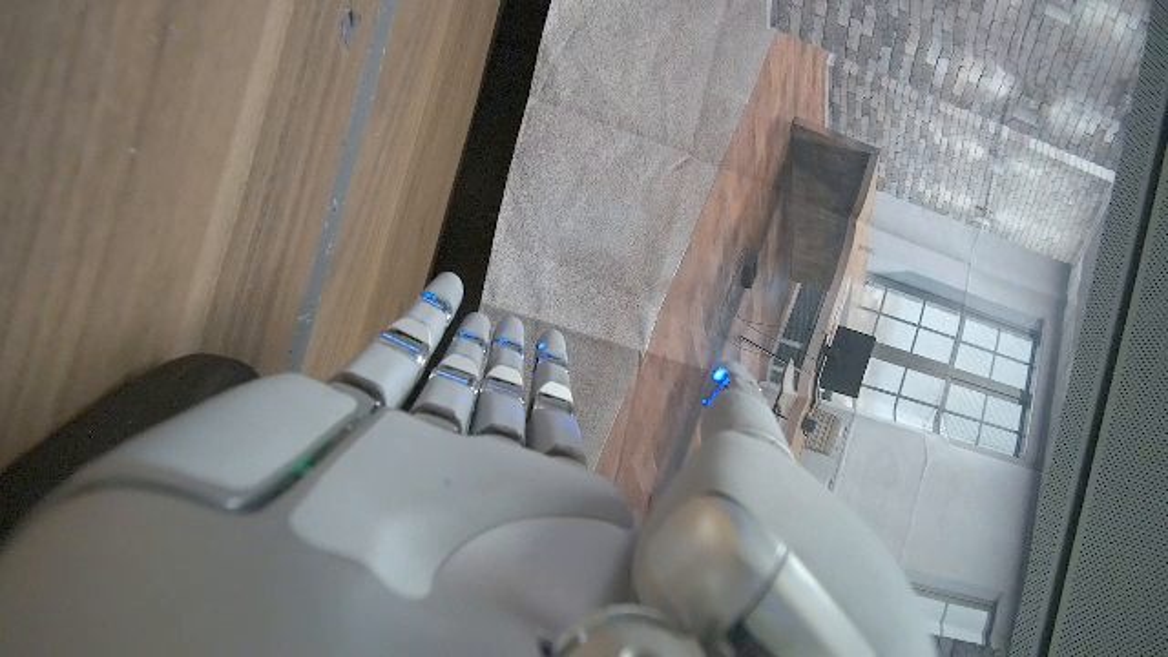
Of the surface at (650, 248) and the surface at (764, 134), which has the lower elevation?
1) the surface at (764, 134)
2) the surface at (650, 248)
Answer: 2
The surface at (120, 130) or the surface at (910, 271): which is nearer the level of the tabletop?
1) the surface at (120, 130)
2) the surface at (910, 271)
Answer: 1
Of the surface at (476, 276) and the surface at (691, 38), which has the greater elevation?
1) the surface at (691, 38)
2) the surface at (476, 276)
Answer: 1
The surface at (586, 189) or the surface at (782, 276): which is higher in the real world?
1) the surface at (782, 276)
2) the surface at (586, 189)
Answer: 1
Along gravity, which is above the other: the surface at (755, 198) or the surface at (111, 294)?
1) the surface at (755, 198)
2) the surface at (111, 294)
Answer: 1
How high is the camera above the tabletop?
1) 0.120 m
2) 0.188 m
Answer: 1
